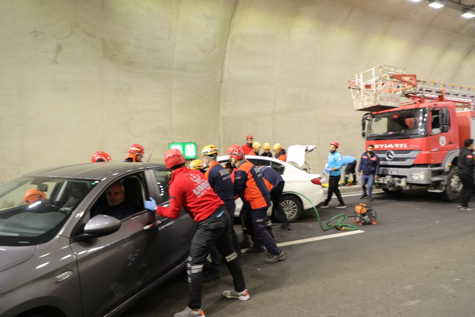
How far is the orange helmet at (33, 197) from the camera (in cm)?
318.4
